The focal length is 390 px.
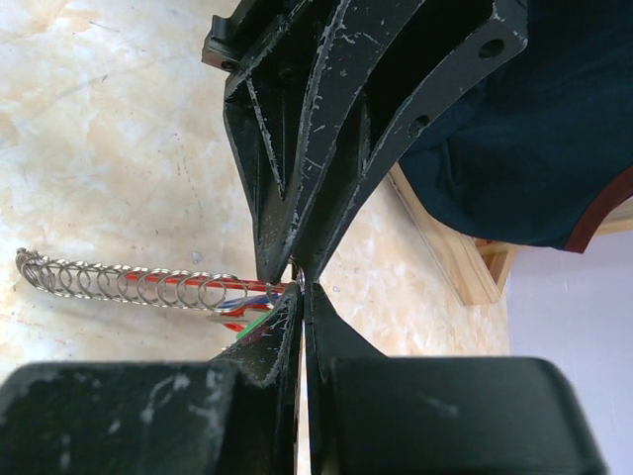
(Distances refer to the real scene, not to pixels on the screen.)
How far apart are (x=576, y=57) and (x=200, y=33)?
1.170ft

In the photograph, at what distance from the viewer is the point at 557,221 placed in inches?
14.00

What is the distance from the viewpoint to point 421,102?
13.1cm

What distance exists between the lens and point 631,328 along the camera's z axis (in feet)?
1.668

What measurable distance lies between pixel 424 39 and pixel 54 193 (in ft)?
0.749

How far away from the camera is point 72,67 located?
0.847 feet

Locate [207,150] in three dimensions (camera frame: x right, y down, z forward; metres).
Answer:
(-0.089, -0.073, 0.314)

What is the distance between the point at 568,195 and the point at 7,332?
0.427 metres

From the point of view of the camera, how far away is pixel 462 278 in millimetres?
505

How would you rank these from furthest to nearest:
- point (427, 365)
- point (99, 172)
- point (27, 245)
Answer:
point (99, 172) → point (27, 245) → point (427, 365)

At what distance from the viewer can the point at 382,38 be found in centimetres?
10.8

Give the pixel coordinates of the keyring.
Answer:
[119,285]

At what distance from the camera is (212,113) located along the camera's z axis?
32.5 centimetres

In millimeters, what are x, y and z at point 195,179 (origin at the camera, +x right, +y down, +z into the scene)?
(-94, -48, 302)

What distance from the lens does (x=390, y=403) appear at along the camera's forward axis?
0.033 meters

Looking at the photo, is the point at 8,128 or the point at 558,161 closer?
the point at 8,128

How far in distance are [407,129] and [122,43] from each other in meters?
0.253

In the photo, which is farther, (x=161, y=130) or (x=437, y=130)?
(x=437, y=130)
